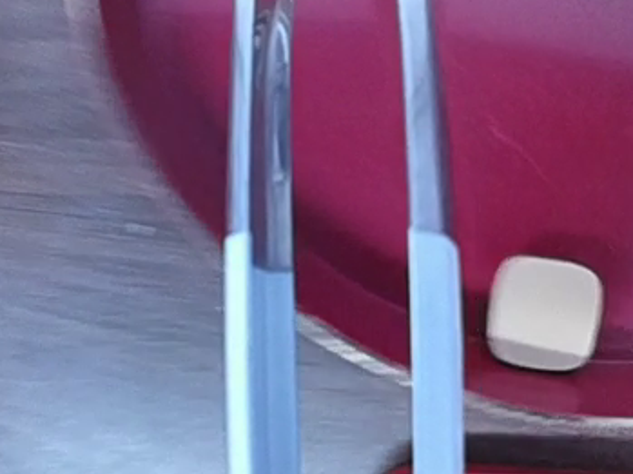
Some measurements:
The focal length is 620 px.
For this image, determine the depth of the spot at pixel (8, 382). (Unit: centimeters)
The spot at pixel (8, 382) sits about 20.2 cm away.
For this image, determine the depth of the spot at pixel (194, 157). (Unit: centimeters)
The spot at pixel (194, 157) sits about 16.5 cm away.
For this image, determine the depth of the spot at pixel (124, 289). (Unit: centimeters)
The spot at pixel (124, 289) sits about 18.7 cm away.
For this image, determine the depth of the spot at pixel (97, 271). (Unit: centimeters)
The spot at pixel (97, 271) sits about 19.0 cm away.
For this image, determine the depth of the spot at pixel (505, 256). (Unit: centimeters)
The spot at pixel (505, 256) sits about 15.5 cm away.
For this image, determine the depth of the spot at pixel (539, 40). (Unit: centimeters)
The spot at pixel (539, 40) sits about 15.2 cm away.
